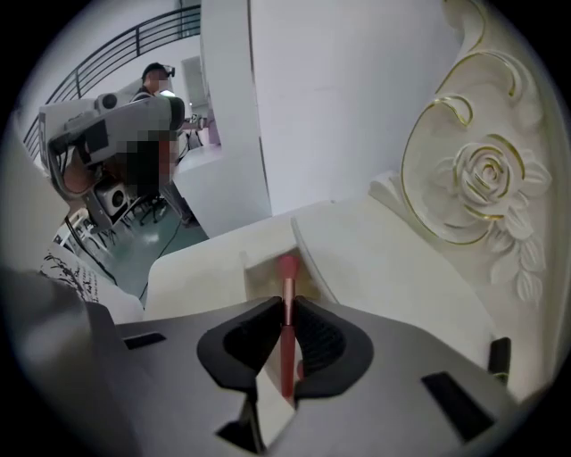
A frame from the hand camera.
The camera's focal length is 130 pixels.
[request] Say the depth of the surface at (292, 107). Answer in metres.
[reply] 0.356 m
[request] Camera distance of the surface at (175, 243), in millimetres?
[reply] 1365 mm
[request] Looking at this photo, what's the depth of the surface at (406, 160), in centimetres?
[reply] 10.9 cm
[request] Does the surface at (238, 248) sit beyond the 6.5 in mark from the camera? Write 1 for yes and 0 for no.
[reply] 1
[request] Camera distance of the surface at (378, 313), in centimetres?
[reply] 7.9 cm
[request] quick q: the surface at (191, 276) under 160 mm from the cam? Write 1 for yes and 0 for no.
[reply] 0
